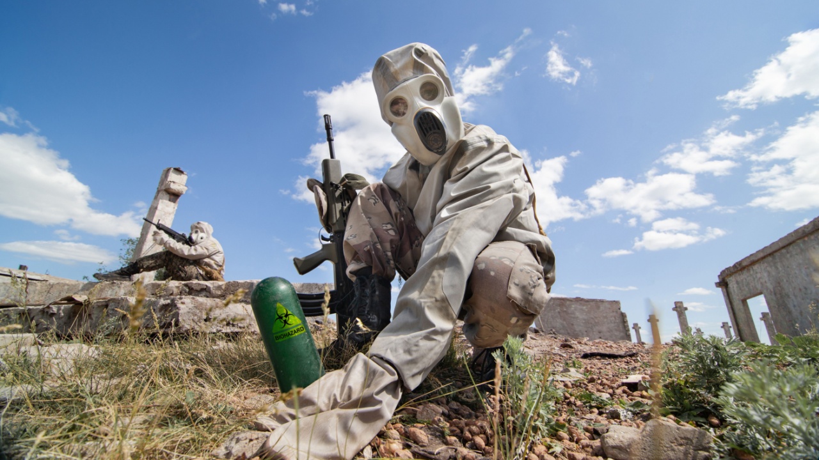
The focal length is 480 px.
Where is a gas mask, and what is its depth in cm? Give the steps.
Location: (423, 118)
Opposite edges: (405, 81), (441, 154)
Size in the image = √((441 − 405)² + (154 − 81)²) = 81 px
Actual size ≈ 28.0 cm
Depth = focal length × actual size / size in the image = 480 × 28.0 / 81 = 165.9 cm
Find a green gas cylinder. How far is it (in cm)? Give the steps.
Location: (286, 334)
Opposite edges: (266, 278), (304, 386)
Size in the image = √((304 − 266)² + (386 − 278)²) = 114 px
Actual size ≈ 27.7 cm
Depth = focal length × actual size / size in the image = 480 × 27.7 / 114 = 116.6 cm
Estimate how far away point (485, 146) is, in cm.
157.5
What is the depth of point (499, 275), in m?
1.290
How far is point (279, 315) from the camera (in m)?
1.173
